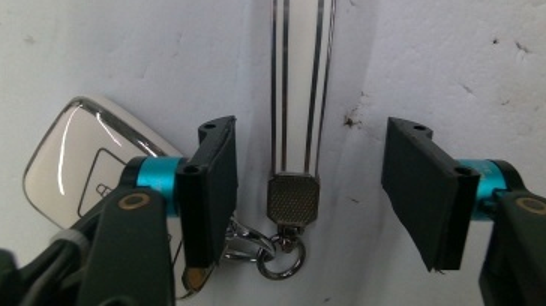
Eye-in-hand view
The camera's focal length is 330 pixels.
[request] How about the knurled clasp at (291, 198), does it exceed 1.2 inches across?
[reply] Nope
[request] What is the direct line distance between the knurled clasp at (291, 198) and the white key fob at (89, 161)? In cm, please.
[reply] Straight line: 6.0 centimetres.
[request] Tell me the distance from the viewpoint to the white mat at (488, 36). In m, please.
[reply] It's about 0.100 metres away.
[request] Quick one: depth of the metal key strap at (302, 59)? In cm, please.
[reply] Approximately 10.3 centimetres.
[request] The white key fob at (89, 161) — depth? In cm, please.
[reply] Close to 9.3 centimetres.
